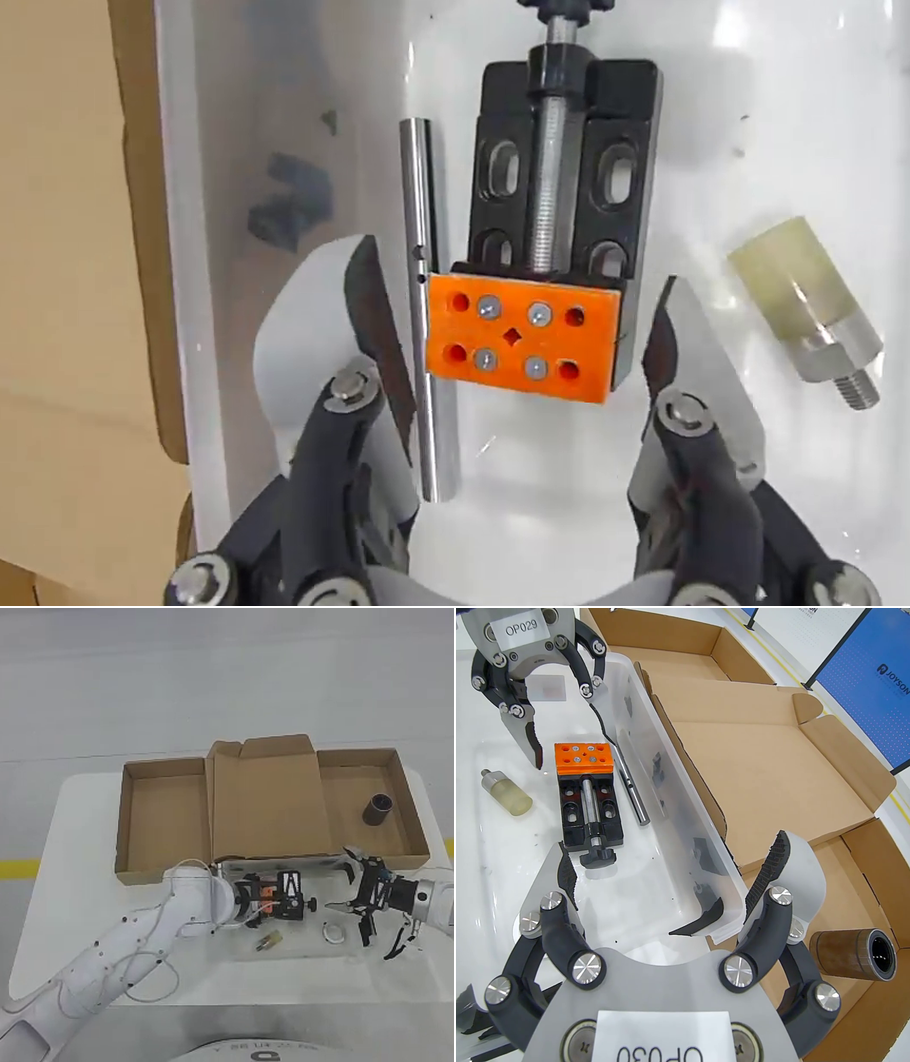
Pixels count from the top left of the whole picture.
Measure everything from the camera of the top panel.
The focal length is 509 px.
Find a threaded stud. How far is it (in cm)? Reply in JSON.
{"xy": [810, 310], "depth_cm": 14.5}
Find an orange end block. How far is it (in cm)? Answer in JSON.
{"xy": [512, 338], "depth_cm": 14.8}
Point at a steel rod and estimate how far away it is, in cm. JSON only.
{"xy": [419, 192], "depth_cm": 19.3}
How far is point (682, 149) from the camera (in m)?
0.173
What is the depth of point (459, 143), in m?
0.196
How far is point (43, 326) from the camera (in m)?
0.216
